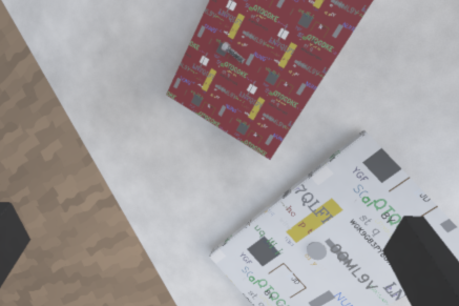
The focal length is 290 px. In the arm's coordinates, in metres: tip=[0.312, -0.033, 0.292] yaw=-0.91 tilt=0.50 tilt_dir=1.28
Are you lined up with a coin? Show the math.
Coin: at (316, 250)
Where the gripper would land: (279, 133)
Offset right in the image ≈ 0.045 m
Offset up in the image ≈ -0.118 m
Image right, in the arm's axes = (cos(yaw), sin(yaw)) = (cos(-0.91), sin(-0.91)) = (0.614, -0.790)
Image up, in the arm's axes = (-sin(yaw), cos(yaw)) = (0.790, 0.614)
Move = offset right · image right + offset up · image up = 0.045 · (0.614, -0.790) + (-0.118) · (0.790, 0.614) = (-0.066, -0.108) m
Goal = tip + move = (0.312, -0.033) + (-0.066, -0.108) = (0.246, -0.141) m
Length of the move = √((-0.066)² + (-0.108)²) = 0.127 m
Lined up (within 0.02 m)? 0.127 ≥ 0.02, so no
